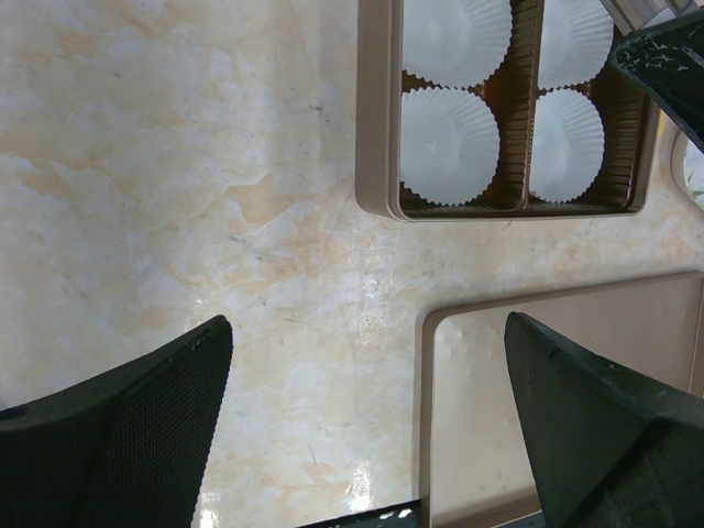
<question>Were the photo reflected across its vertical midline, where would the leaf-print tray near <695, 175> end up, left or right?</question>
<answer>Left</answer>
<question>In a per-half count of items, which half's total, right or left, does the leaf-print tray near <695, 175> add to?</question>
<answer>Right</answer>
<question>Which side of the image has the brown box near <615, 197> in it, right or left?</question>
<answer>Right</answer>
